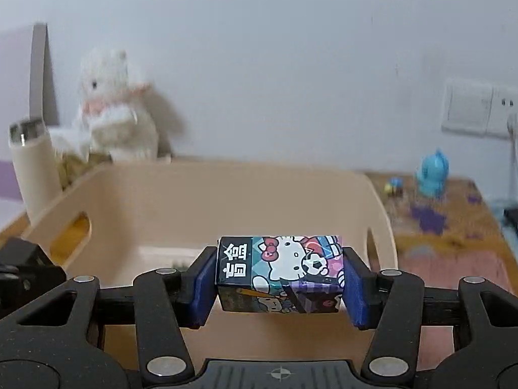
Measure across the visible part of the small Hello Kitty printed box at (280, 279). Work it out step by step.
Real size: about 2.8 cm
Edges: (280, 236), (280, 312)
Size in pixels = 312 - 236 = 76 px
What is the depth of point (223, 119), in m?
0.68
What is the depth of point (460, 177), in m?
0.65
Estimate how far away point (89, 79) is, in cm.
57.1
